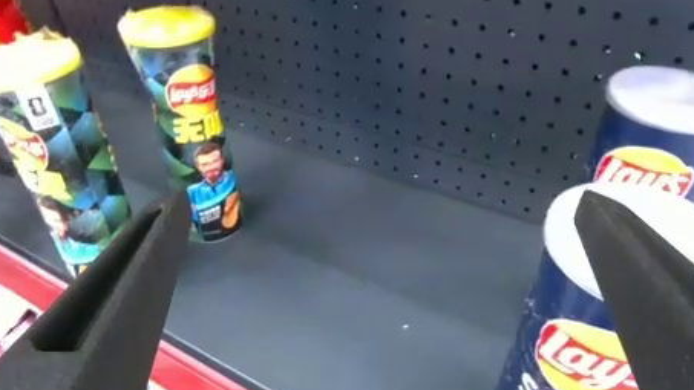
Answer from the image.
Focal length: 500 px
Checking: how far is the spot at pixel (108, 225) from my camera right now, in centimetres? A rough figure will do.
37 cm or so.
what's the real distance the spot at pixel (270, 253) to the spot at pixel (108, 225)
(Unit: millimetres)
Just about 148 mm.
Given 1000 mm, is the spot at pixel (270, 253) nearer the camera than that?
yes
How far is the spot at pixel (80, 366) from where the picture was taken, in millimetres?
Roughly 70 mm from the viewpoint.
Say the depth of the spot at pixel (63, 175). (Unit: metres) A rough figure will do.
Somewhere near 0.33 m.
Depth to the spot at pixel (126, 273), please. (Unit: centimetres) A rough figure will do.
Depth: 9 cm.
